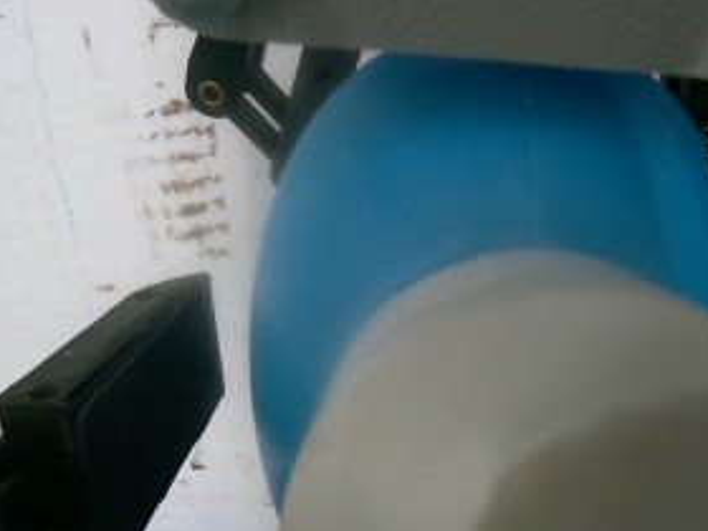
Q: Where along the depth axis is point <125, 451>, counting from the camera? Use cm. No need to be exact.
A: 7cm.
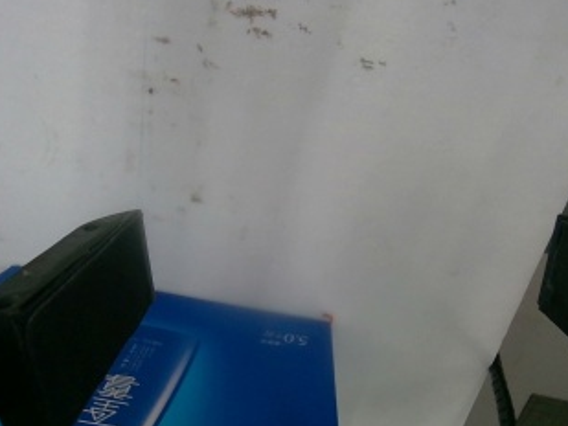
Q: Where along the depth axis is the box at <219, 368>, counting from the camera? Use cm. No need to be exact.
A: 25cm.
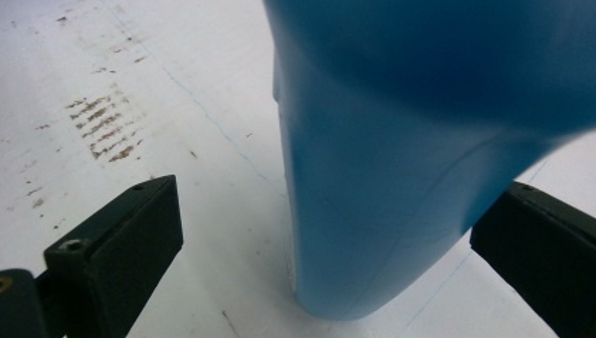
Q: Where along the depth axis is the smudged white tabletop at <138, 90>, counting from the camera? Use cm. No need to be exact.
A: 24cm.
